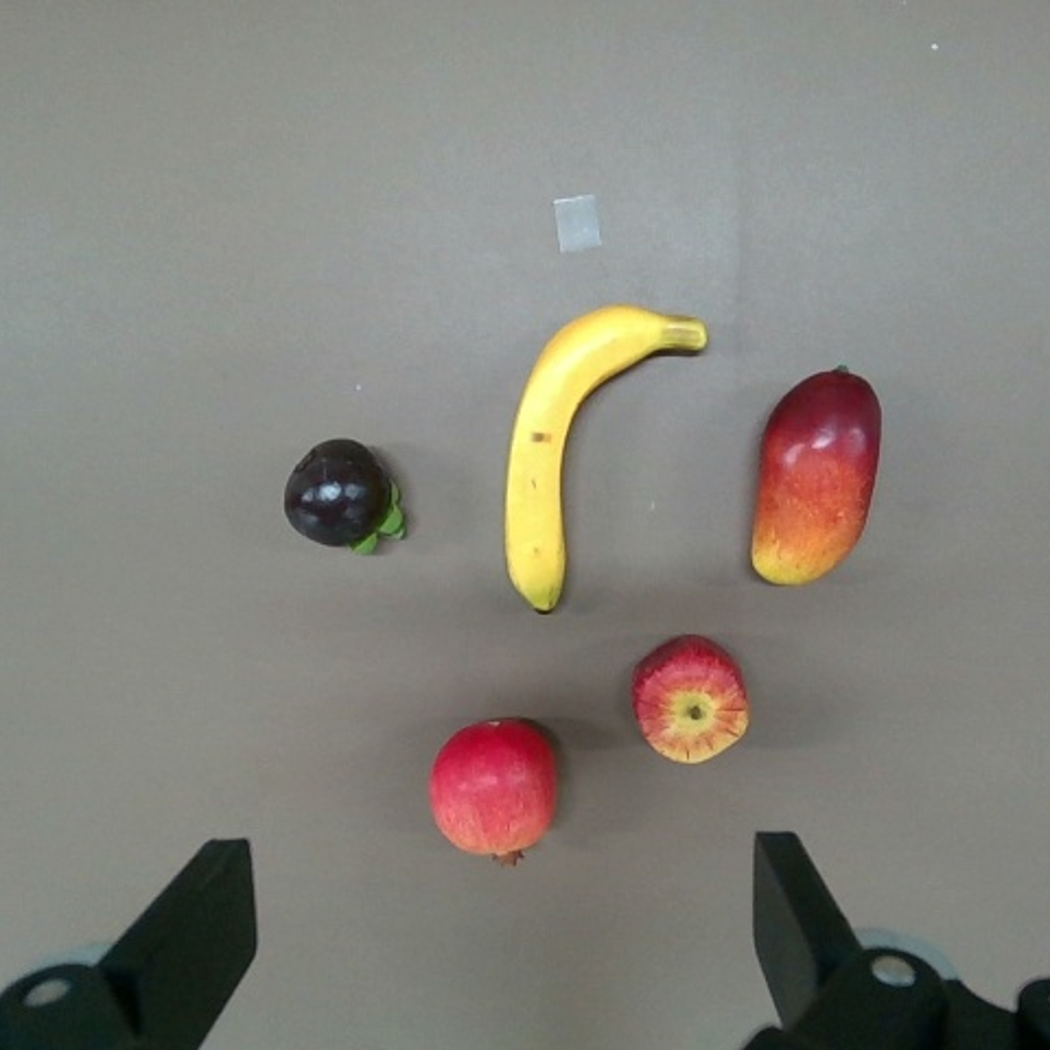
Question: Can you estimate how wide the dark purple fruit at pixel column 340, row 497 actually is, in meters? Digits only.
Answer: 0.062

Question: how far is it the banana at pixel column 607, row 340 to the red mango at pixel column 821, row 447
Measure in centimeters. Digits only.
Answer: 12.8

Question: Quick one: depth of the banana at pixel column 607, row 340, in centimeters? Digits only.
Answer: 46.5

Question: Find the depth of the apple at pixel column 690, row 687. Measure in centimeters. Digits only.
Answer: 46.8

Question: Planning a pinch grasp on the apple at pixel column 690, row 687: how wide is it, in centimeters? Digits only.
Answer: 6.2

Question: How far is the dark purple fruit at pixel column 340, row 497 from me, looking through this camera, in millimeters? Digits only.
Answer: 470

